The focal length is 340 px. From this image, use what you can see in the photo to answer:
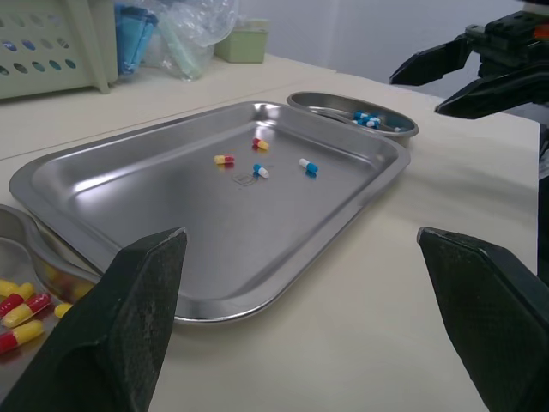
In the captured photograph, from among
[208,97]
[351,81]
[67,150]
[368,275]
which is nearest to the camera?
[368,275]

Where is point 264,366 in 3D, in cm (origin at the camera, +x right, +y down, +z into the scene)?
(-0.5, 7.2, 14.9)

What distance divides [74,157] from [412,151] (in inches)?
13.45

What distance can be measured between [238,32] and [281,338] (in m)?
0.64

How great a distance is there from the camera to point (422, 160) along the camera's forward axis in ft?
1.22

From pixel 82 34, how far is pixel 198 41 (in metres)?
0.22

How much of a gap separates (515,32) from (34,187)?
357 mm

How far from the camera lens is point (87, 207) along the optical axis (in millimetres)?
236

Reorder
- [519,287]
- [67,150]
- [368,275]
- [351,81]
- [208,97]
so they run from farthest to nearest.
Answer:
[351,81] > [208,97] > [67,150] > [368,275] > [519,287]

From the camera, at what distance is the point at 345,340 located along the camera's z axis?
167 mm

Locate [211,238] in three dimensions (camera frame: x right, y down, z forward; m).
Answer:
(-0.043, 0.022, 0.224)

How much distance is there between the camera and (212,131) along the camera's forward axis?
1.198 ft

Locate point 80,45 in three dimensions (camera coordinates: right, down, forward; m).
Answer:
(-0.240, -0.195, 0.408)

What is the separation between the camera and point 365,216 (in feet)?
0.87

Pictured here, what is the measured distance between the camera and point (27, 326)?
0.14 meters

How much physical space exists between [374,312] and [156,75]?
1.699 ft

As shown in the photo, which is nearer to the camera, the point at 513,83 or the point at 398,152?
the point at 513,83

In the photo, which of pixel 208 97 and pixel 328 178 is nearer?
pixel 328 178

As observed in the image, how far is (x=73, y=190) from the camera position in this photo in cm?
24.5

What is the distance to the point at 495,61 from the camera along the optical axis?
27.6 cm

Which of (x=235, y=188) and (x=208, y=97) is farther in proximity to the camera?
(x=208, y=97)

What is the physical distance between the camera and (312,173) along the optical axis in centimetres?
32.4

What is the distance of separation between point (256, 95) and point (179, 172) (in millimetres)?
274
